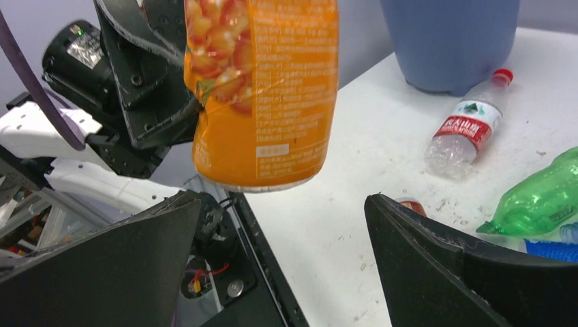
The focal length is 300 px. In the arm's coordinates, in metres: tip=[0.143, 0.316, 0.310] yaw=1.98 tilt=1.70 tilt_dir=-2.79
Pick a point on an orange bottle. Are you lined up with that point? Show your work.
Orange bottle: pixel (264, 42)
Where the gripper would land if it went straight down: (280, 199)
Error right in the image ≈ 0.029 m, after correcting for the viewing angle (in raw pixels, the point is left of the landing spot)
Error up in the image ≈ -0.001 m
Image right, in the arm's axes = (cos(yaw), sin(yaw)) = (cos(1.98), sin(1.98)) = (-0.398, 0.917)
Image up, in the arm's axes = (-sin(yaw), cos(yaw)) = (-0.917, -0.398)
Move = error right * image right + error up * image up = 0.029 * (-0.398, 0.917) + (-0.001) * (-0.917, -0.398) = (-0.011, 0.027) m
New position = tip + move = (0.143, 0.316) + (-0.011, 0.027) = (0.132, 0.343) m
Length of the move = sqrt((-0.011)^2 + 0.027^2) = 0.029 m
Lined up (within 0.02 m)? 0.029 >= 0.02, so no
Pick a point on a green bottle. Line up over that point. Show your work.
Green bottle: pixel (538, 204)
Where the gripper would land if it went straight down: (280, 199)
Error right in the image ≈ 0.205 m
Error up in the image ≈ 0.120 m
Image right, in the arm's axes = (cos(yaw), sin(yaw)) = (cos(1.98), sin(1.98)) = (-0.398, 0.917)
Image up, in the arm's axes = (-sin(yaw), cos(yaw)) = (-0.917, -0.398)
Move = error right * image right + error up * image up = 0.205 * (-0.398, 0.917) + 0.120 * (-0.917, -0.398) = (-0.192, 0.140) m
New position = tip + move = (0.143, 0.316) + (-0.192, 0.140) = (-0.049, 0.456) m
Length of the move = sqrt((-0.192)^2 + 0.140^2) = 0.238 m
Lined up to begin with (within 0.02 m)? 0.238 >= 0.02, so no
